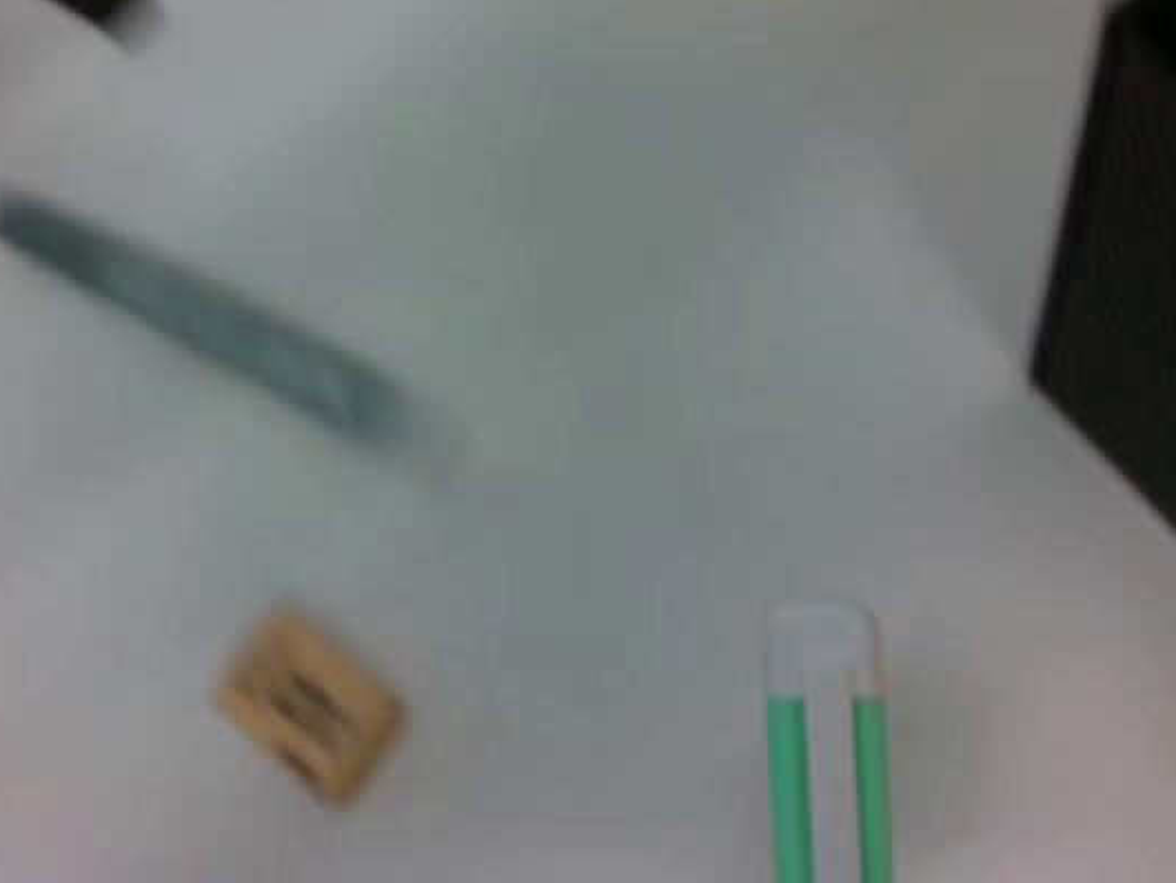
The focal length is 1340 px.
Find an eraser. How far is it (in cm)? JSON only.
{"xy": [309, 708], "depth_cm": 25.3}
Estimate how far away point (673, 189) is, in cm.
28.7
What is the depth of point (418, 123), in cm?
31.1
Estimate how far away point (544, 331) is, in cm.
28.3
